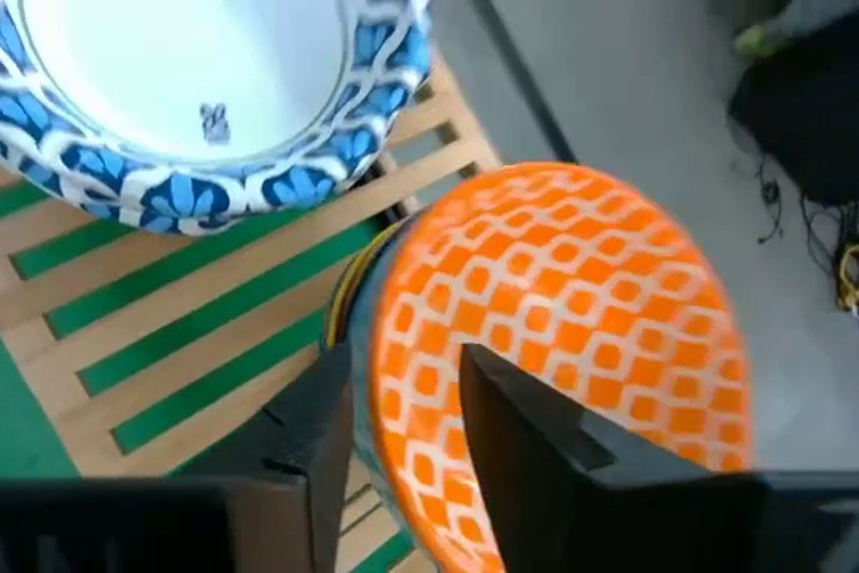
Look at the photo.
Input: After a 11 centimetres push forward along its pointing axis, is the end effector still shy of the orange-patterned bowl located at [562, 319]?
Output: No
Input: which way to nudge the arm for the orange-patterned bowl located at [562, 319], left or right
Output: Right
